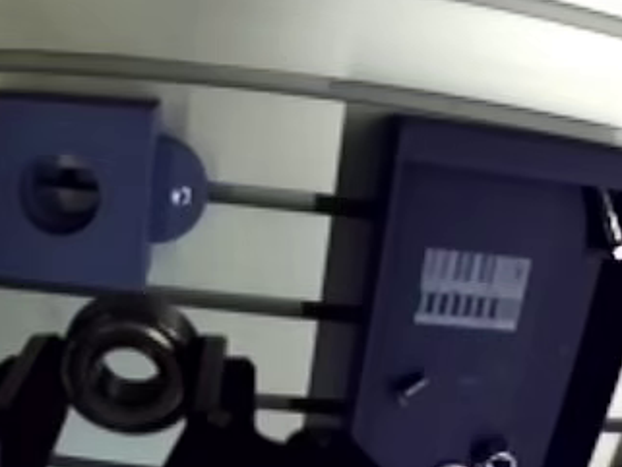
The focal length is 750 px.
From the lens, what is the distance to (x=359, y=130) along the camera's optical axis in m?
0.31

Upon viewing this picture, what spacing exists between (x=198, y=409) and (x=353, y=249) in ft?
0.65

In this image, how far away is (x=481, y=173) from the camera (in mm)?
315

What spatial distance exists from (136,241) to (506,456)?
20.8 cm

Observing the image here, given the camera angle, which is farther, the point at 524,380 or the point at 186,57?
the point at 524,380

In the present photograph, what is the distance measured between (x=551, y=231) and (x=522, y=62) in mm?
77

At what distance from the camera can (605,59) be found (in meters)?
0.31

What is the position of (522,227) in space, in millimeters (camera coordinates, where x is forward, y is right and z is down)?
(324, 94, -3)

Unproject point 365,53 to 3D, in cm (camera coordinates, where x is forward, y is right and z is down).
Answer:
(30.2, 2.3, -7.5)

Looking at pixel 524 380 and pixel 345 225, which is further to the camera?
pixel 524 380

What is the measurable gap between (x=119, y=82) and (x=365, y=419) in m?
0.19

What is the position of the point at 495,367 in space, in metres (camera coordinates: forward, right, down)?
(0.345, 0.089, 0.063)

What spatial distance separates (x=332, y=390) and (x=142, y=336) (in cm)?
20.1

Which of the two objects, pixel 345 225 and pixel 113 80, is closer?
pixel 113 80

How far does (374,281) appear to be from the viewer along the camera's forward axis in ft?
1.00

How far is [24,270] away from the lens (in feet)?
0.96

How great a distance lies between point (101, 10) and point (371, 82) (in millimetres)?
115

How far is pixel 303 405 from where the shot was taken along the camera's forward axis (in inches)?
14.11

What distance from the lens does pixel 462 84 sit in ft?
1.01

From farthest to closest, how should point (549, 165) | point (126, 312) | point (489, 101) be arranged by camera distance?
point (489, 101)
point (549, 165)
point (126, 312)

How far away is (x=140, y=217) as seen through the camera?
290 mm

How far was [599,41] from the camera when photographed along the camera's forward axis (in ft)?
1.00

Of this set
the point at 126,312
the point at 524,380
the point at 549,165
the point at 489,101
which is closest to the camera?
the point at 126,312
